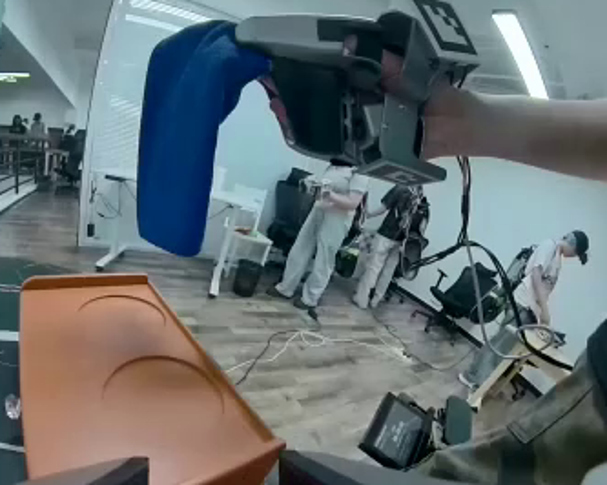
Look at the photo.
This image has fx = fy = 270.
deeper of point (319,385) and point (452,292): point (452,292)
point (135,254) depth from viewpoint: 2.22 m
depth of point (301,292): 2.62 m
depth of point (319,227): 2.38 m
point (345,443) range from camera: 1.14 m
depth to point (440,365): 2.56 m
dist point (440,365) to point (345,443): 1.82 m
